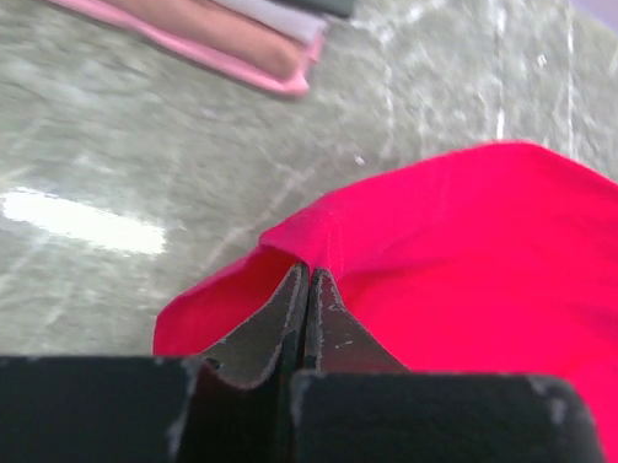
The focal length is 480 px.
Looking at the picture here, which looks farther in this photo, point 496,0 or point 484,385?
point 496,0

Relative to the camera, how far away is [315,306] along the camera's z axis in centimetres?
10.8

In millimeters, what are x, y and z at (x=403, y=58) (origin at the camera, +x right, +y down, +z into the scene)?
(85, -156, 425)

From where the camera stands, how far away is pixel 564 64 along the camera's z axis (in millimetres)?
504

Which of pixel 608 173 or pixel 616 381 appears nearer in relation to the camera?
pixel 616 381

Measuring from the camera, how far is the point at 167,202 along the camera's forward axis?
0.338m

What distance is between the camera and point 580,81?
1.674 ft

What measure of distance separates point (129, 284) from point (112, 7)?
0.181 meters

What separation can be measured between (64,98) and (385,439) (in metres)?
0.348

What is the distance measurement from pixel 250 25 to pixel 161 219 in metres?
0.144

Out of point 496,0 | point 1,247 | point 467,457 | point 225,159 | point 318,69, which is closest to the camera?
point 467,457

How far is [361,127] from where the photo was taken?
0.401 metres

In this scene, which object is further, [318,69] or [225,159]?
[318,69]

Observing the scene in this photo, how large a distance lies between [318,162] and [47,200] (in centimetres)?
19.2

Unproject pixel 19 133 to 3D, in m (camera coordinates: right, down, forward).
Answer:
(-0.183, -0.062, 0.308)

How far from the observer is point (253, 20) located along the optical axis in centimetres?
31.7

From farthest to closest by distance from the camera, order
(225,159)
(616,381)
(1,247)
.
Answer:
(616,381) > (225,159) > (1,247)

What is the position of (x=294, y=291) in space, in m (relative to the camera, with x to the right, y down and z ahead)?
(-0.003, 0.015, 0.119)

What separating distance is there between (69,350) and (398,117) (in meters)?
0.307

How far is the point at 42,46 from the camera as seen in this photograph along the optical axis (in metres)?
0.318

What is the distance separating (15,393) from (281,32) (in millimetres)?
323

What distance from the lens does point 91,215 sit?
0.319 metres

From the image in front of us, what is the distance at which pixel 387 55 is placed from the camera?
41.8 cm
